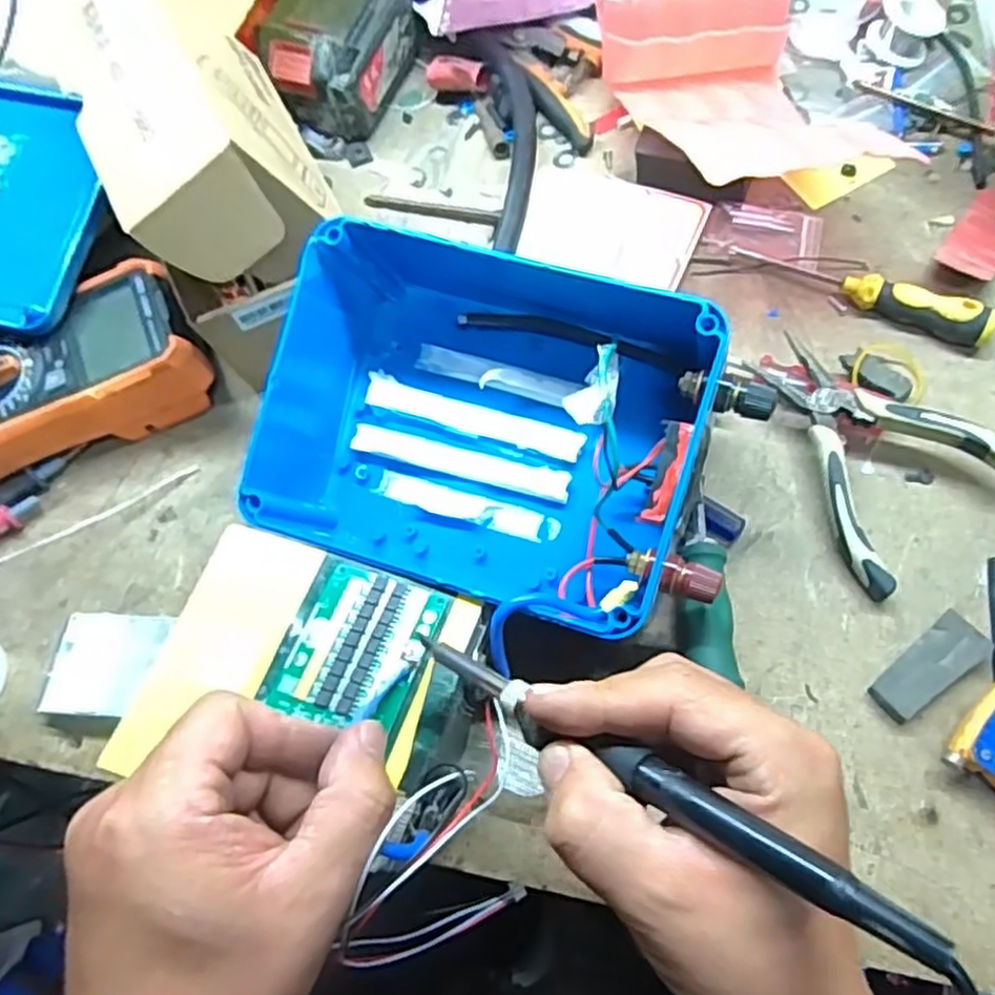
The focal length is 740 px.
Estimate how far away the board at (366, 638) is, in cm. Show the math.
Edges: (386, 572), (322, 723)
Real span ~ 7.0 cm
Apparent span = sqrt((386 - 322)**2 + (723 - 572)**2) = 164 px
Distance from the camera = focal length * real span / apparent span = 740 * 7.0 / 164 = 31.6 cm
